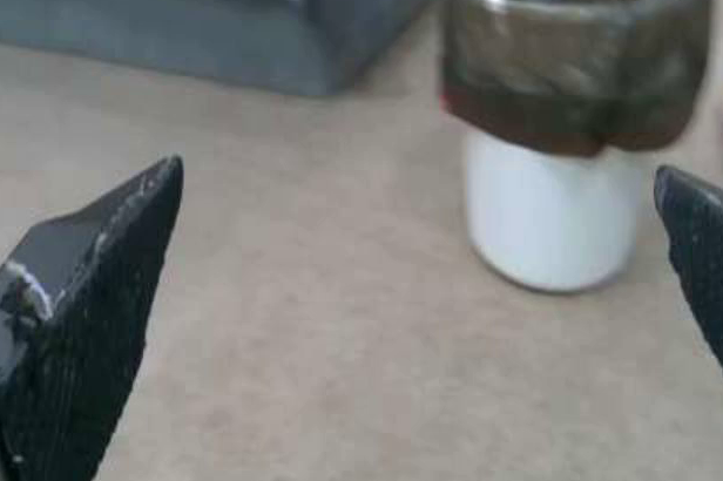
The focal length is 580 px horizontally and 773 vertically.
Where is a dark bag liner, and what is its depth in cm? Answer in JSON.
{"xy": [575, 22], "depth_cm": 49.9}
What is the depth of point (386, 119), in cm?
98.8
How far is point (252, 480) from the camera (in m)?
0.508
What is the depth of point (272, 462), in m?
0.521
